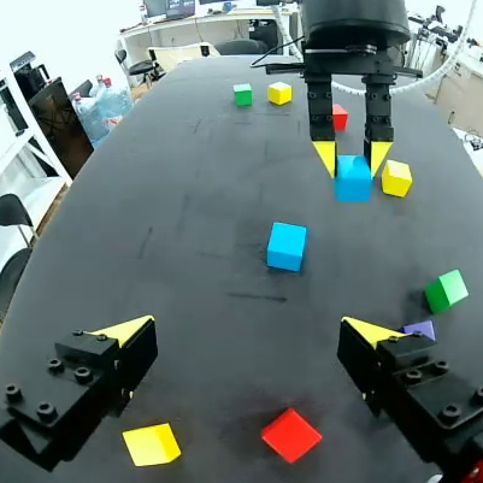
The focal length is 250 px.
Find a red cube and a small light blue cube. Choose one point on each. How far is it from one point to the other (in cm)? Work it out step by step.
Red cube: at (289, 434), depth ≈ 12.7 cm
Small light blue cube: at (287, 237), depth ≈ 21.8 cm
Offset across the image ≈ 13.0 cm
Depth offset = 21.8 − 12.7 = 9.1 cm
Straight-line distance = √(offset across the image² + depth offset²) = √(13.0² + 9.1²) = 15.9 cm
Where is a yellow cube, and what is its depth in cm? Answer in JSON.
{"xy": [396, 175], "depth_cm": 25.4}
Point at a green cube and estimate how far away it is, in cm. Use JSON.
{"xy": [447, 289], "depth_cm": 17.2}
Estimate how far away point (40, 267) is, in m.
0.245
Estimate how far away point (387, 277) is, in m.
0.218
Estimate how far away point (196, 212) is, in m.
0.278
